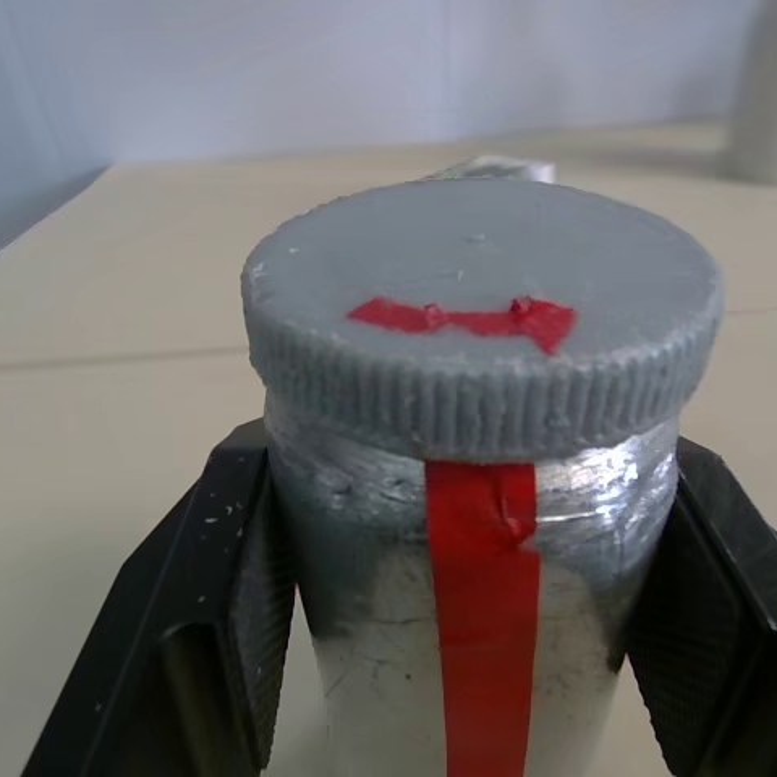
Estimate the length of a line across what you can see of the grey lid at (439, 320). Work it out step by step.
True span ≈ 4.4 cm
Endpoints: (246, 320), (717, 320)
Span in the image = 717 - 246 = 471 px
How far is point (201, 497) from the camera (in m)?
0.069
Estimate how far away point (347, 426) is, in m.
0.057
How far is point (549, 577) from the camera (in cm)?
6.1
